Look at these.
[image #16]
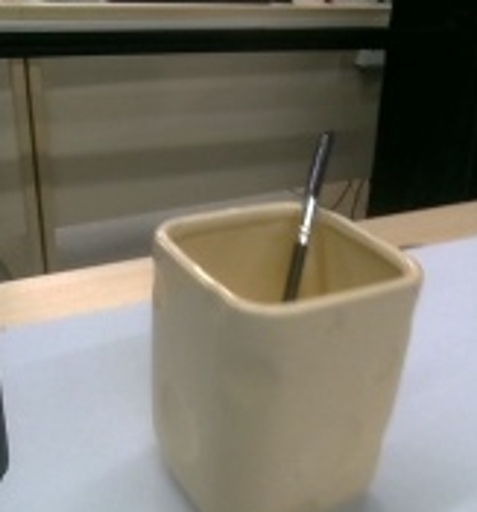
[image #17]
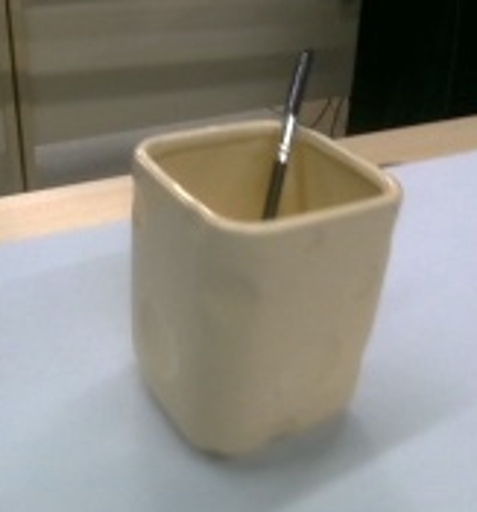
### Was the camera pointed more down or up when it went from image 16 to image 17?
down

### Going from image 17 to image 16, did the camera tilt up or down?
up

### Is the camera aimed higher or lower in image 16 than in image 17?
higher

